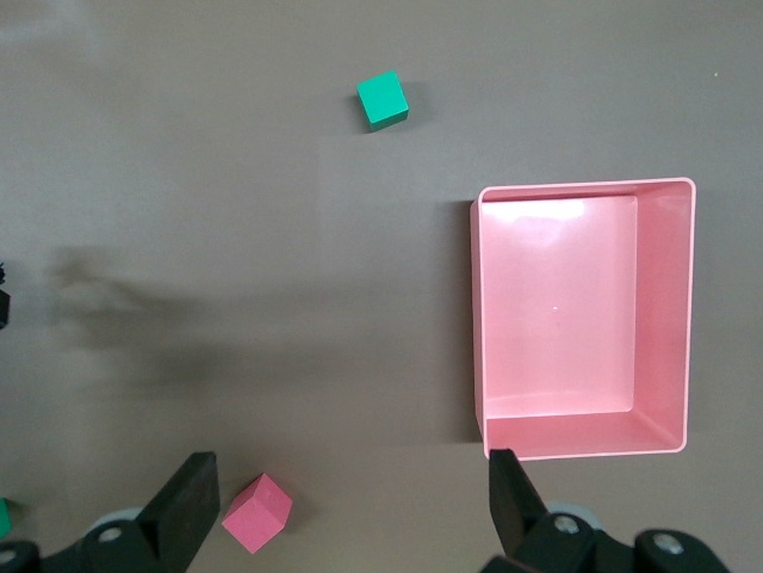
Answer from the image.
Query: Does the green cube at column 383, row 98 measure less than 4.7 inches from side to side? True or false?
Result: True.
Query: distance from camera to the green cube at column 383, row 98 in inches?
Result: 21.3 inches.
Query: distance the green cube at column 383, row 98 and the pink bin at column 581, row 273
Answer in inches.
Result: 13.5 inches.
